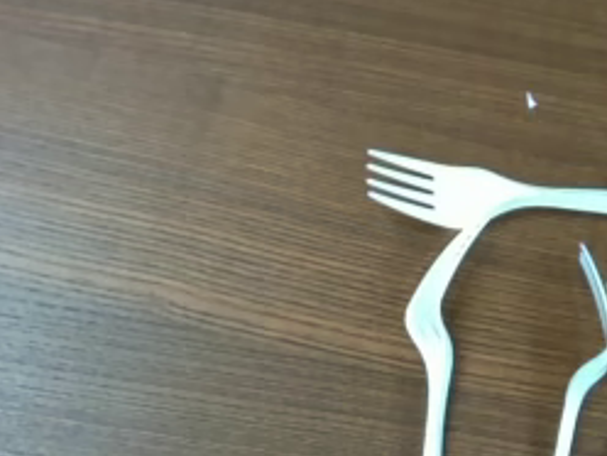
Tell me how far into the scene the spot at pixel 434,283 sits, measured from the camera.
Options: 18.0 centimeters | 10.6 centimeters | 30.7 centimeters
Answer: 30.7 centimeters
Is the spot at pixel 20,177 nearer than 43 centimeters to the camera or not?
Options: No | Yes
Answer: Yes
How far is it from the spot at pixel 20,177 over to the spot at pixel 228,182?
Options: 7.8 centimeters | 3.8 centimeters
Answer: 7.8 centimeters
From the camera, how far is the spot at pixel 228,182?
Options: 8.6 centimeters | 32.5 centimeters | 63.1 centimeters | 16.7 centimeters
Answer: 32.5 centimeters
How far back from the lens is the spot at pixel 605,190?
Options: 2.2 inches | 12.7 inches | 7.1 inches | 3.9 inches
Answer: 12.7 inches
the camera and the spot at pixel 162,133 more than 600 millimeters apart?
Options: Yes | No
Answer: No
